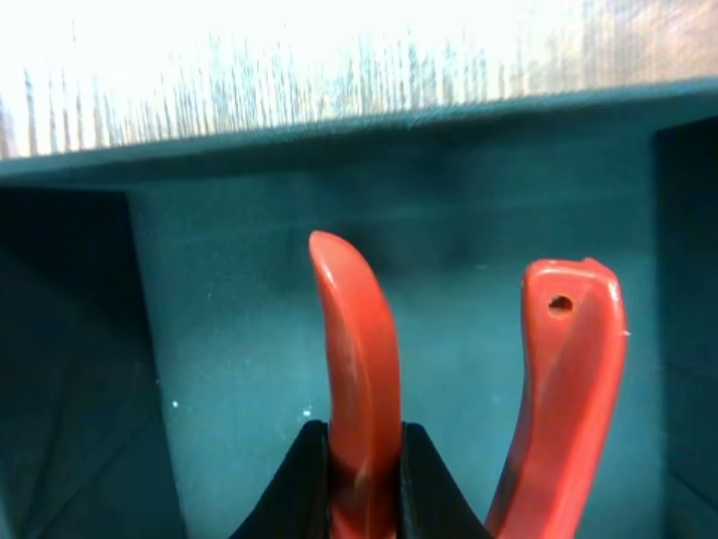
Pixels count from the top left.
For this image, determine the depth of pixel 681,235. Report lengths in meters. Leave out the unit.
0.14
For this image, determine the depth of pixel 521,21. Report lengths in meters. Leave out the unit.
0.15
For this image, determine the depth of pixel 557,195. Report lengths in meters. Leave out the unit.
0.16
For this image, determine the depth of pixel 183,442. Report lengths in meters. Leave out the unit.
0.17
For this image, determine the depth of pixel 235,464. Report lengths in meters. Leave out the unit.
0.17
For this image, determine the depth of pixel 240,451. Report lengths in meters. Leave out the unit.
0.17
